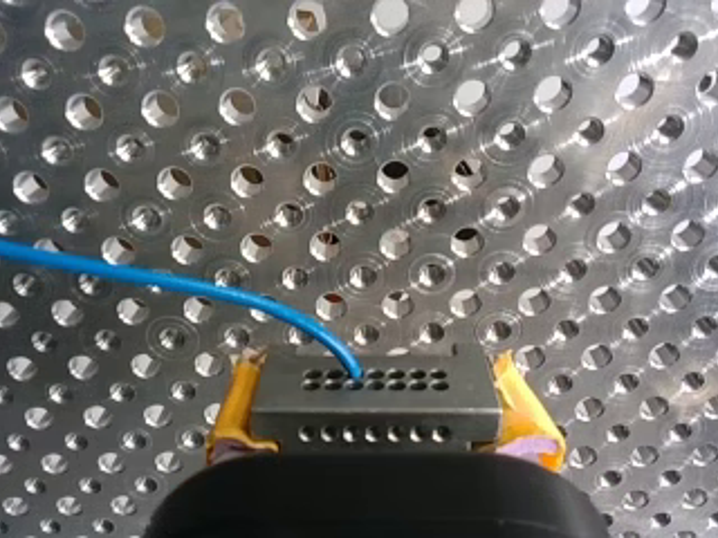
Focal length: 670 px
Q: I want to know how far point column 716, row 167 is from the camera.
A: 17.9cm.
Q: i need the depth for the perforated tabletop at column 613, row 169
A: 18.1cm.
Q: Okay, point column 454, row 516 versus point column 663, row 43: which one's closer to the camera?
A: Point column 454, row 516.
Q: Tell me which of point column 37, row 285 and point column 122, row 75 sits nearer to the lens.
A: Point column 122, row 75.
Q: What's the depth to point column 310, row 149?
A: 18.1cm.
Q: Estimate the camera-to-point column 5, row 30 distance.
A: 17.0cm.
